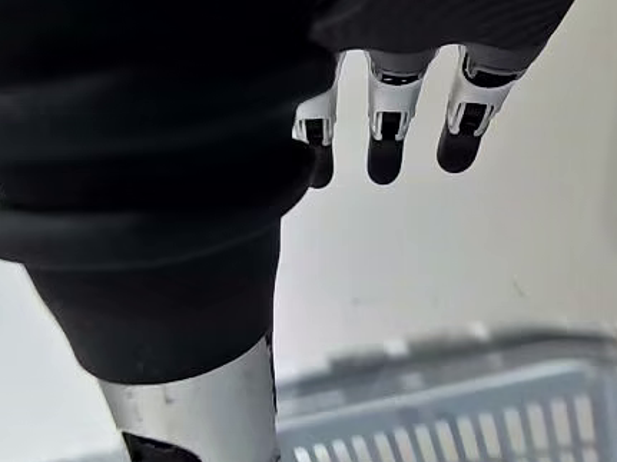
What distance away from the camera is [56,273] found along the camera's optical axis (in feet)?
0.210

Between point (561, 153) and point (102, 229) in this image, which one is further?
point (561, 153)

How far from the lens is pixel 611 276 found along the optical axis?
57.0 cm

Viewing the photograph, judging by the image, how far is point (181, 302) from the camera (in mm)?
66

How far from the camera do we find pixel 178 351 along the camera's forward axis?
0.226 feet

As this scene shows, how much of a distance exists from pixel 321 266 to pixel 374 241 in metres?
0.075

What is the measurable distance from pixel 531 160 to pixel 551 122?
5.7 cm

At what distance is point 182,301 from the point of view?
0.216 ft

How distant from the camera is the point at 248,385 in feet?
0.254

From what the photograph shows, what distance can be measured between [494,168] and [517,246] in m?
0.107

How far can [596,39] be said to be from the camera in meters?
0.571

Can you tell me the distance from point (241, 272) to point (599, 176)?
646 mm

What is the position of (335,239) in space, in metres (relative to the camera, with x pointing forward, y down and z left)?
(0.542, 0.011, -0.034)

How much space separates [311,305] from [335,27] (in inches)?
19.16

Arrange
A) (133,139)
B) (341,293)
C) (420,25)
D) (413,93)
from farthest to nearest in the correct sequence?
(341,293) → (413,93) → (420,25) → (133,139)

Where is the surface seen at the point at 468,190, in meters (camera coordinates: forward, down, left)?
(0.558, -0.051, -0.207)

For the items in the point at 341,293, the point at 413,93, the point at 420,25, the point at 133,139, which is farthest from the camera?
the point at 341,293

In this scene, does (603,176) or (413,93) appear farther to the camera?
(603,176)

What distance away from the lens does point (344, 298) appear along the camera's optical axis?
1.771 ft

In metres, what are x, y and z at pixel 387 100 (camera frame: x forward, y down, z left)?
(0.184, -0.054, -0.033)

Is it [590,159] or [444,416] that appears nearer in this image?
[444,416]

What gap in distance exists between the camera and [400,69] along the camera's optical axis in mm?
164

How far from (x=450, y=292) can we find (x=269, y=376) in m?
0.508
